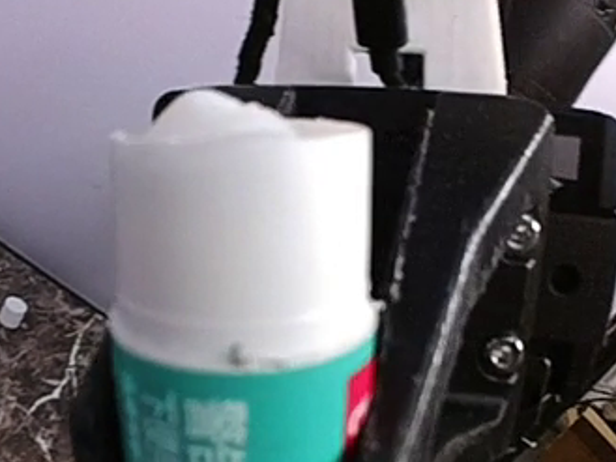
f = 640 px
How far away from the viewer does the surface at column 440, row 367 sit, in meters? 0.062
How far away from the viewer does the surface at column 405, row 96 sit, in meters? 0.113
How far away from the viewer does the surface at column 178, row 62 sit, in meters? 0.684
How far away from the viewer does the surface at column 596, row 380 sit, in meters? 0.737
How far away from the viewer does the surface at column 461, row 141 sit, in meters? 0.094
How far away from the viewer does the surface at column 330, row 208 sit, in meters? 0.048
